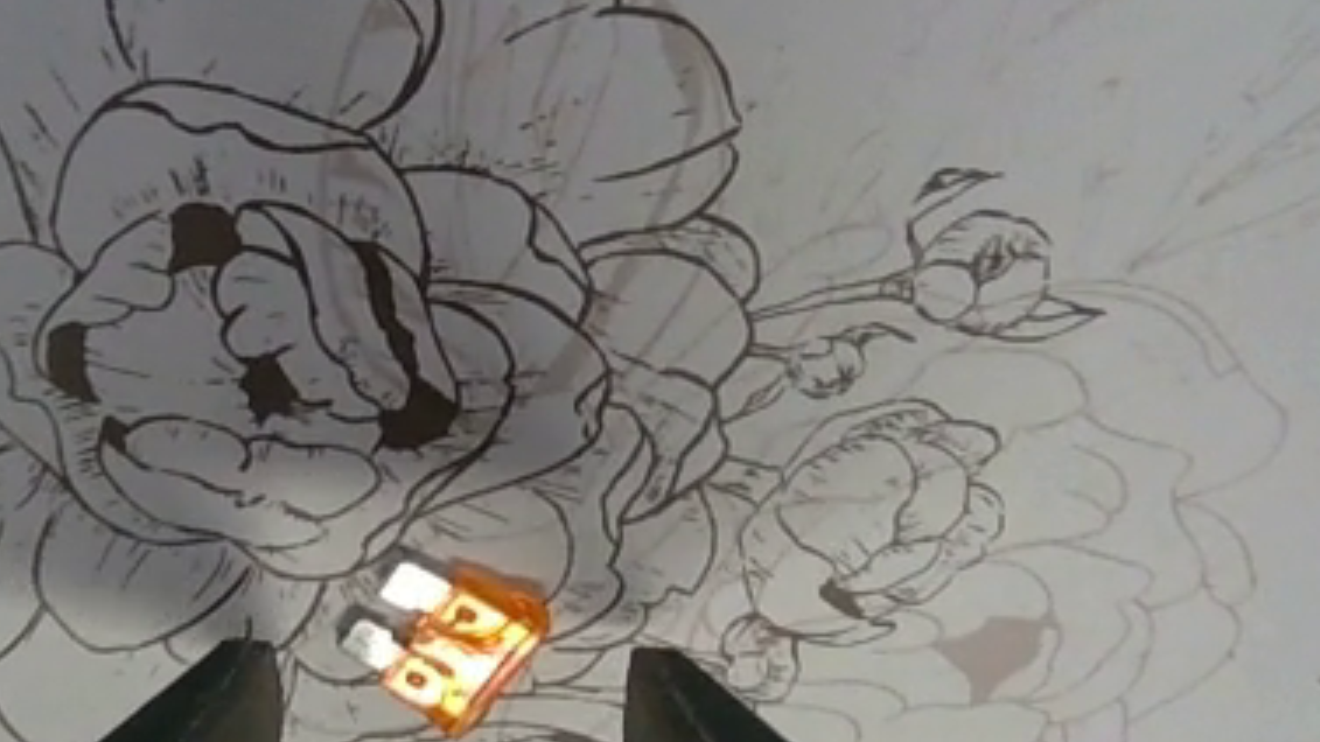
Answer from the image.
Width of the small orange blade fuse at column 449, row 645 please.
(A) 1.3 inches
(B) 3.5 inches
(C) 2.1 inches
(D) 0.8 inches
D
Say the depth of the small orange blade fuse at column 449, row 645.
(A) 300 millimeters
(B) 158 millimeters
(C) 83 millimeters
B
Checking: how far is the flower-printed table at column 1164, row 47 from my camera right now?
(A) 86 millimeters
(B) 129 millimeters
B
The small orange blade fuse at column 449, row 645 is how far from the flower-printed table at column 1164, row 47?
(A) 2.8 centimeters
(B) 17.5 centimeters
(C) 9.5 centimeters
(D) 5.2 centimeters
C
